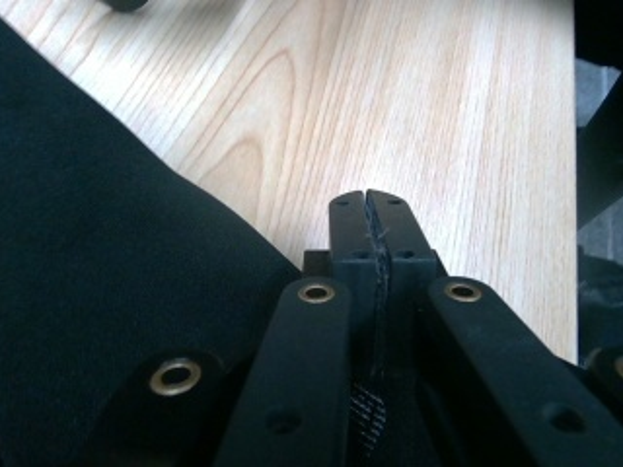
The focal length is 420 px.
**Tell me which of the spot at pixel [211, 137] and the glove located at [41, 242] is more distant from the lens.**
That would be the spot at pixel [211, 137].

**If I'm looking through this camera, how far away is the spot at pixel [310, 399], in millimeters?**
The depth is 53 millimeters.

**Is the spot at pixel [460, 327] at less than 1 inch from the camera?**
No

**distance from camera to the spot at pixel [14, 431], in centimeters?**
9.4 centimeters, roughly.

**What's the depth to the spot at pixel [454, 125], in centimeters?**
Approximately 15.7 centimeters.

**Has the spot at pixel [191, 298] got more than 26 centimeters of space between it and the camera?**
No

